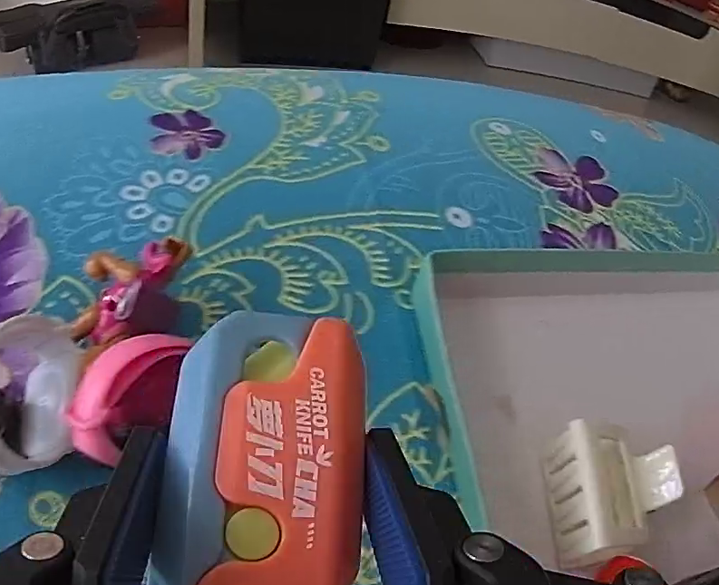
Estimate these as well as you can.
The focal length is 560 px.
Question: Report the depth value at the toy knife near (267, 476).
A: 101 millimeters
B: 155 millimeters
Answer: A

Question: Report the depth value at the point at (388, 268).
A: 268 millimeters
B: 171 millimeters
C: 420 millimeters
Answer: A

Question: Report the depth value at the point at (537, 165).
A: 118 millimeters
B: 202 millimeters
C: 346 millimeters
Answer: C

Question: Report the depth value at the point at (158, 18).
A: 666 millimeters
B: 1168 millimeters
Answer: B

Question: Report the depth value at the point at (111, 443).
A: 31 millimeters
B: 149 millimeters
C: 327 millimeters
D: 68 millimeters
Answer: B

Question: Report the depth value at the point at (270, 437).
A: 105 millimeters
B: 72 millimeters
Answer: A

